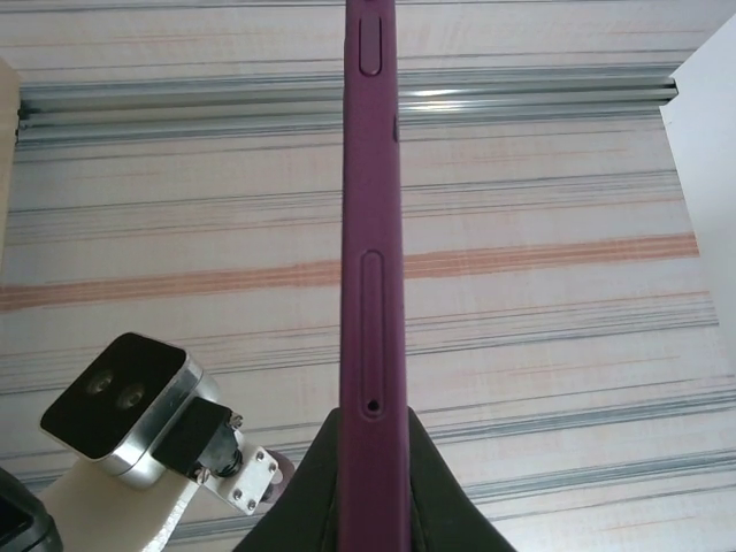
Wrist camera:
Does the point at x=36, y=282 fall at a range of less than 30 cm from the camera? Reply YES or NO. Answer: NO
Length of the straight line joining the point at x=48, y=64 and the point at x=36, y=282? I need it in cm. Answer: 27.5 cm
Could you estimate how far the point at x=77, y=412 is from the camera? I need it in cm. Answer: 14.0 cm
Estimate depth: the point at x=544, y=260. I need it in cm. Answer: 64.5 cm
Looking at this photo, is the point at x=596, y=262 or the point at x=257, y=398 farther from where the picture was taken? Answer: the point at x=596, y=262
